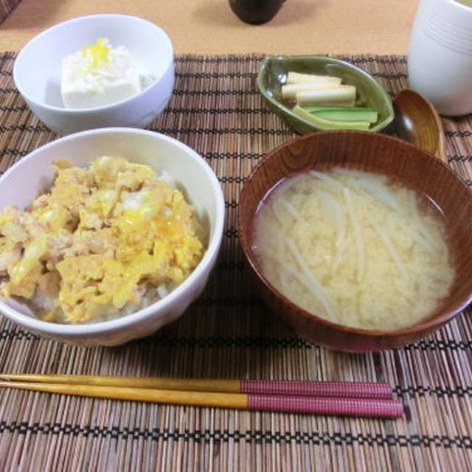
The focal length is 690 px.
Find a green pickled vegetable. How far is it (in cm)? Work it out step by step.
Location: (330, 122)
Edges: (293, 112), (368, 129)
Apparent size = √((368 − 293)² + (129 − 112)²) = 77 px
Actual size ≈ 4.9 cm
Depth = focal length × actual size ÷ apparent size = 690 × 4.9 ÷ 77 = 43.9 cm
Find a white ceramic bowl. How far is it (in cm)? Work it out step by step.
Location: (71, 40)
Edges: (13, 79), (172, 64)
Apparent size = √((172 − 13)² + (79 − 64)²) = 160 px
Actual size ≈ 10.6 cm
Depth = focal length × actual size ÷ apparent size = 690 × 10.6 ÷ 160 = 45.7 cm
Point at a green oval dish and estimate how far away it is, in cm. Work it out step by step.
Location: (321, 67)
Edges: (258, 76), (391, 101)
Apparent size = √((391 − 258)² + (101 − 76)²) = 135 px
Actual size ≈ 9.2 cm
Depth = focal length × actual size ÷ apparent size = 690 × 9.2 ÷ 135 = 47.0 cm
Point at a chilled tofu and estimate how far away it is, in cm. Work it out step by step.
Location: (98, 76)
Edges: (60, 87), (134, 66)
Apparent size = √((134 − 60)² + (87 − 66)²) = 77 px
Actual size ≈ 4.8 cm
Depth = focal length × actual size ÷ apparent size = 690 × 4.8 ÷ 77 = 43.0 cm
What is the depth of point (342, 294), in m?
0.353
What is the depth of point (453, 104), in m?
0.452
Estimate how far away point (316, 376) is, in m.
0.351
